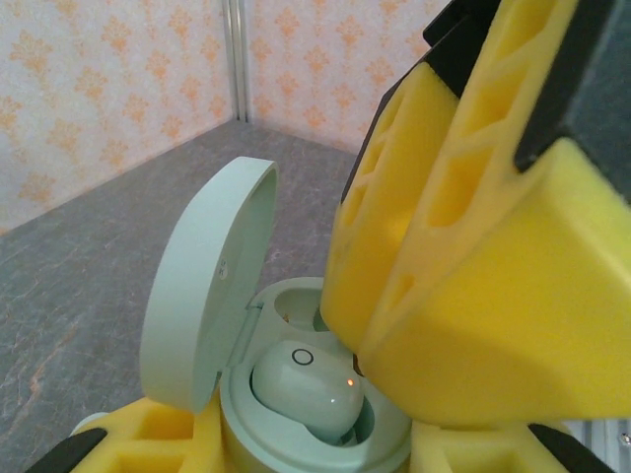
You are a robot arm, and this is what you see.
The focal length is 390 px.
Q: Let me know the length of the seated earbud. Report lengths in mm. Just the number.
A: 21
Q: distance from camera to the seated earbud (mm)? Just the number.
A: 70
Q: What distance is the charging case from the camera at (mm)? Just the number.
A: 54
